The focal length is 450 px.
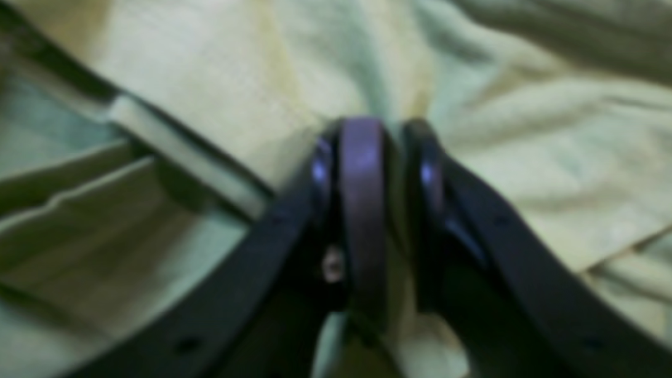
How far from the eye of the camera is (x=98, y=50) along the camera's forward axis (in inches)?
4.16

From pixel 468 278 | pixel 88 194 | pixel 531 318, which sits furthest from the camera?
pixel 88 194

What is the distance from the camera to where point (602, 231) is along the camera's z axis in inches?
3.90

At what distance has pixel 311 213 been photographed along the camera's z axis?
8.5cm

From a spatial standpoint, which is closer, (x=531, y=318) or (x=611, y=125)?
(x=531, y=318)

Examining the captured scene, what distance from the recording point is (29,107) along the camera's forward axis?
12.2 centimetres

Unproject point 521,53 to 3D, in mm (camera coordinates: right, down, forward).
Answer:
(43, -31, 99)

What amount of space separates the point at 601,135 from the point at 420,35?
49mm

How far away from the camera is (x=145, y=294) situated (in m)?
0.11

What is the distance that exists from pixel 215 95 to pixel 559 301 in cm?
7.8

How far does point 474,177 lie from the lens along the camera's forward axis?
0.09 meters

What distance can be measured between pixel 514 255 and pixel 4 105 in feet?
0.41

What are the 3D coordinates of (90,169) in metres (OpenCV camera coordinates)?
(-0.055, -0.004, 0.111)

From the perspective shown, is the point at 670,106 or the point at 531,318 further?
the point at 670,106

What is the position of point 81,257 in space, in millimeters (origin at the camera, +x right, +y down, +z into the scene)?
(-59, 16, 115)

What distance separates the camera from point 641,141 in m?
0.10

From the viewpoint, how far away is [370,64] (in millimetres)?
103

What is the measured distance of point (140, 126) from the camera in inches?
4.11

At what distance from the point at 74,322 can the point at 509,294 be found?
0.338 feet

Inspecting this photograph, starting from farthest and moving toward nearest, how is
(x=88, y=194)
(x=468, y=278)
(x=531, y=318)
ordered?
1. (x=88, y=194)
2. (x=468, y=278)
3. (x=531, y=318)

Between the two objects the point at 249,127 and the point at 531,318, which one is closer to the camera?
the point at 531,318

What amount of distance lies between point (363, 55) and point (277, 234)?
0.05 metres
